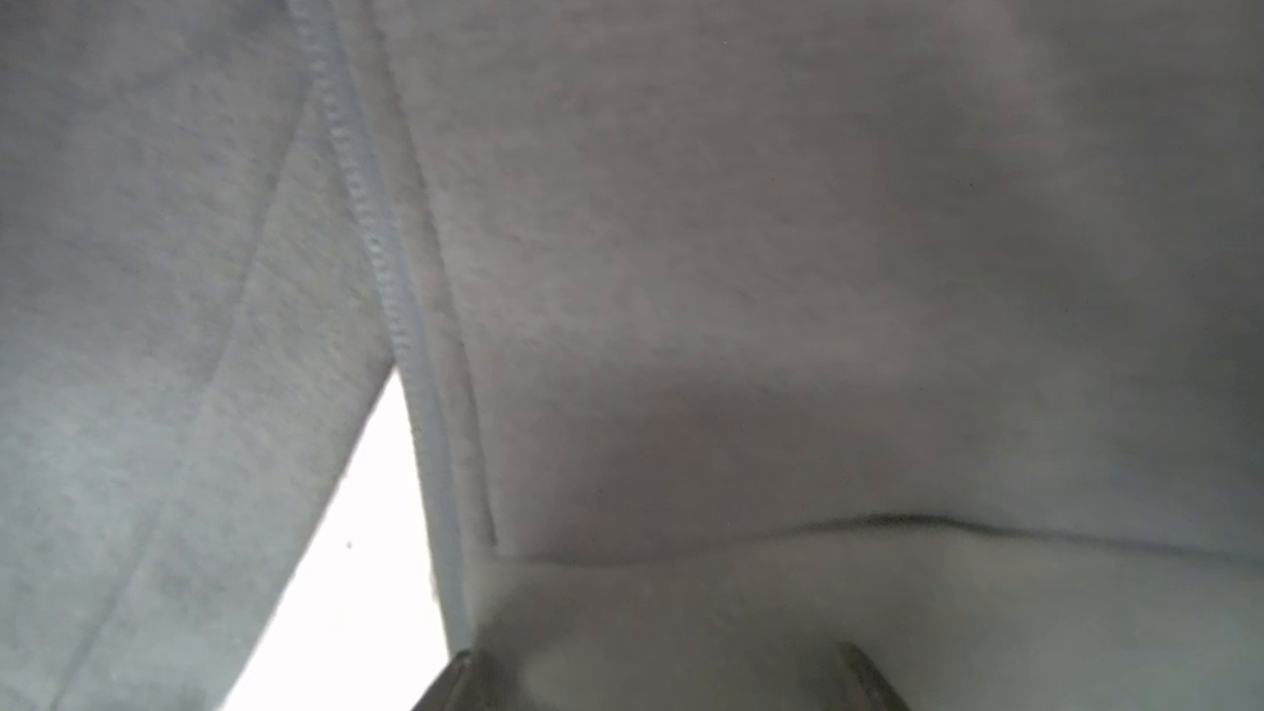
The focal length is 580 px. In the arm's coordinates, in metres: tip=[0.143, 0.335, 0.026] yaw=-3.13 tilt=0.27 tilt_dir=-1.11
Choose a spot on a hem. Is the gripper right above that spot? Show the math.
Hem: pixel (740, 600)
Going straight down, the gripper lands at: (651, 679)
Gap right in the picture ≈ 0.014 m
Gap up in the picture ≈ 0.017 m
Picture right, in the arm's axes = (cos(yaw), sin(yaw)) = (cos(-3.13), sin(-3.13)) = (-1.000, -0.012)
Picture up, in the arm's axes = (-sin(yaw), cos(yaw)) = (0.012, -1.000)
Move = gap right · picture right + gap up · picture up = 0.014 · (-1.000, -0.012) + 0.017 · (0.012, -1.000) = (-0.014, -0.017) m
New position = tip + move = (0.143, 0.335) + (-0.014, -0.017) = (0.129, 0.318) m
Distance to move = √((-0.014)² + (-0.017)²) = 0.022 m
Lined up (within 0.02 m)? 0.022 ≥ 0.02, so no
